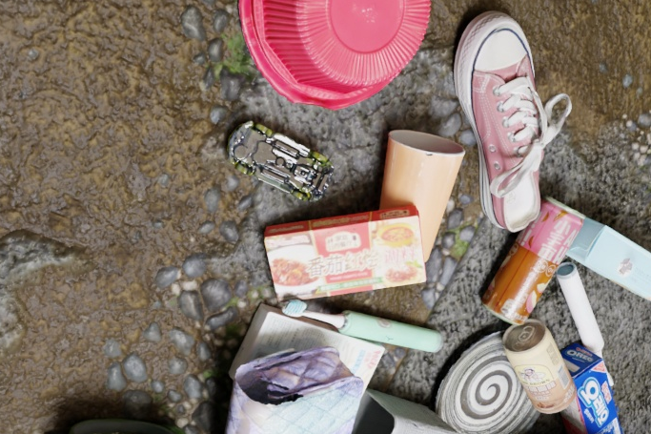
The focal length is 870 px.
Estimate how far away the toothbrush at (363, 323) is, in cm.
94.1
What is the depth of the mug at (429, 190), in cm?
89.4
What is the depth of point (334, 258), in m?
0.856
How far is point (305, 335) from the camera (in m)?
0.923
